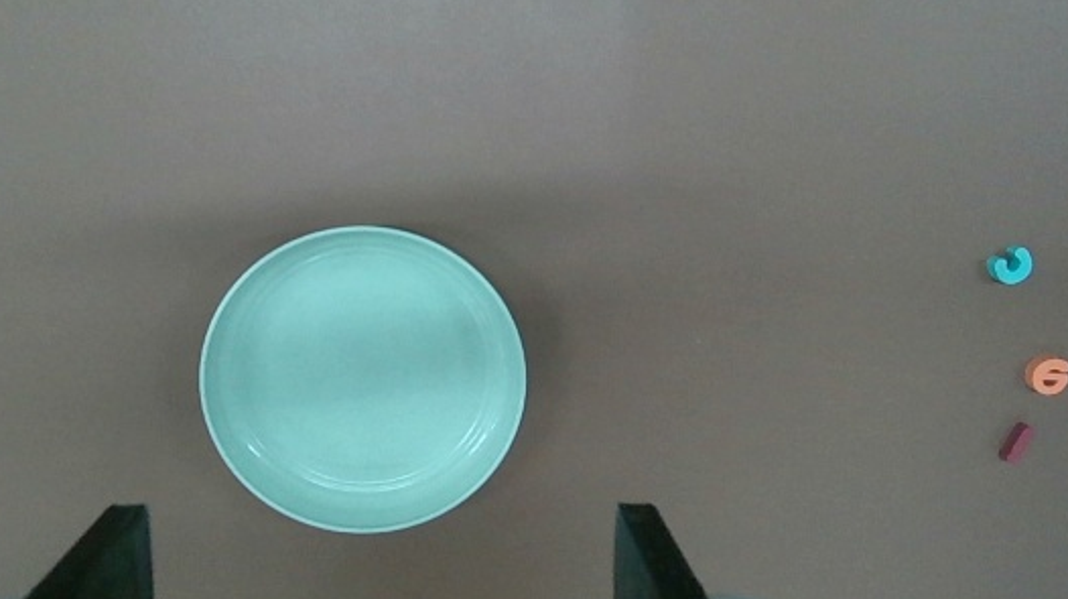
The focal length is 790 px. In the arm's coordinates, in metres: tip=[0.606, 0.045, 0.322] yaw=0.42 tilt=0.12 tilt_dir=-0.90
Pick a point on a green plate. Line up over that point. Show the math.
Green plate: at (362, 378)
Spot straight below the gripper: (401, 216)
Error right in the picture ~ -0.028 m
Error up in the picture ~ -0.101 m
Picture right, in the arm's axes = (cos(yaw), sin(yaw)) = (cos(0.42), sin(0.42)) = (0.913, 0.408)
Picture up, in the arm's axes = (-sin(yaw), cos(yaw)) = (-0.408, 0.913)
Move = error right * picture right + error up * picture up = -0.028 * (0.913, 0.408) + (-0.101) * (-0.408, 0.913) = (0.016, -0.104) m
Goal = tip + move = (0.606, 0.045) + (0.016, -0.104) = (0.622, -0.059) m
Length of the move = sqrt(0.016**2 + (-0.104)**2) = 0.105 m
Lined up already (within 0.02 m)? 0.105 >= 0.02, so no
